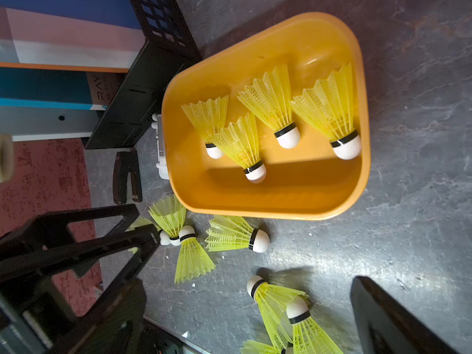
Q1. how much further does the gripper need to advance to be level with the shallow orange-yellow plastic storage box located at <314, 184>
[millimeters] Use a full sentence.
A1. The gripper's remaining advance to be level with the shallow orange-yellow plastic storage box located at <314, 184> is 155 mm.

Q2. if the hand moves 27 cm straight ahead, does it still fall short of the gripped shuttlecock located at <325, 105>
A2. no

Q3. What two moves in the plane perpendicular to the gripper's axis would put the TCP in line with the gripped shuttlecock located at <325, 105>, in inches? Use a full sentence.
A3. To line the gripper up with the gripped shuttlecock located at <325, 105> in its own frame, it should move 2.6 in to the right and 1.9 in up.

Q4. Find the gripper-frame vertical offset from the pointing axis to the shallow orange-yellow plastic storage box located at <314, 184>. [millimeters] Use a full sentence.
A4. The gripper's vertical error to the shallow orange-yellow plastic storage box located at <314, 184>, expressed in its own frame, is 40 mm down.

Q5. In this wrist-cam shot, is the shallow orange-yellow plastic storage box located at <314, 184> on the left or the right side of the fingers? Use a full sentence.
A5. In the photo, the shallow orange-yellow plastic storage box located at <314, 184> is found to the right of the gripper.

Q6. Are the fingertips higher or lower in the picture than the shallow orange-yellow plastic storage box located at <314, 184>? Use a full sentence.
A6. The fingertips are lower in the picture.

